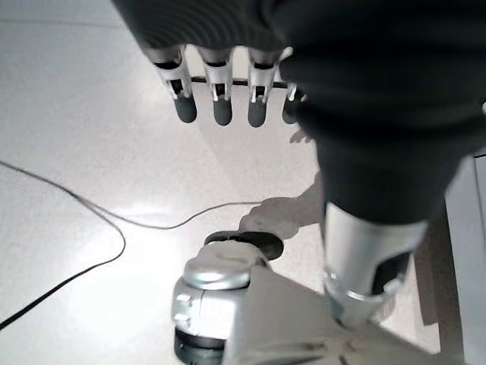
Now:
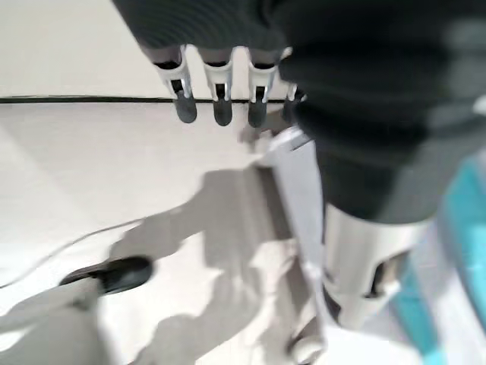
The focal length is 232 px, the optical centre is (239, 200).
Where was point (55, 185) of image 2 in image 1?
[209, 158]
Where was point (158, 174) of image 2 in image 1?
[291, 159]
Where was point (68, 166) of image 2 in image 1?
[220, 143]
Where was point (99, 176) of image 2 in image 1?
[243, 154]
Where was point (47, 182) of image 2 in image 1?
[204, 154]
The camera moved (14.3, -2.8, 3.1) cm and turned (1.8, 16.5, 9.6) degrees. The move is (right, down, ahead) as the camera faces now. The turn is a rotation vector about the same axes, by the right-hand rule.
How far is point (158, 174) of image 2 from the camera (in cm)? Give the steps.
Same point in image 1: (291, 159)
Lens distortion: small
With the camera's turn undone = (291, 159) rotated by (-1.8, -16.5, -9.6) degrees = (217, 165)
Shift in x = 217 − 158 = 59 px
Pixels from centre = 217 − 239 = -22 px
Depth = (focal length × move right − pixels from centre × move ahead) ÷ shift = (232 × 14.3 − (-22) × 3.1) ÷ 59 = (3317.6 − (-68.2)) ÷ 59 = 3385.8 ÷ 59 = 57.4 cm
